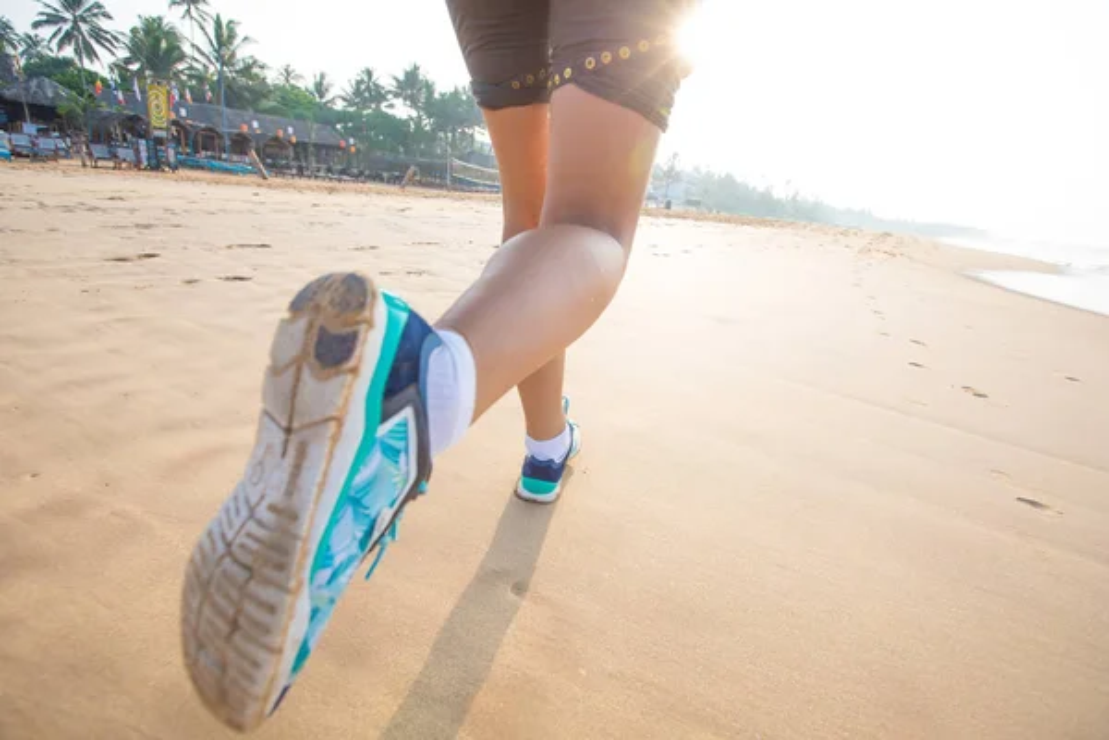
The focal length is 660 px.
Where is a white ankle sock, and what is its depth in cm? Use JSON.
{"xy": [450, 391], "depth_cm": 41.2}
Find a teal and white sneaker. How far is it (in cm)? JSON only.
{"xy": [307, 493], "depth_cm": 36.5}
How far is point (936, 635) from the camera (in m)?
0.62
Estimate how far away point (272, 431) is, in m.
0.38
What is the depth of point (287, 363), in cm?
37.5
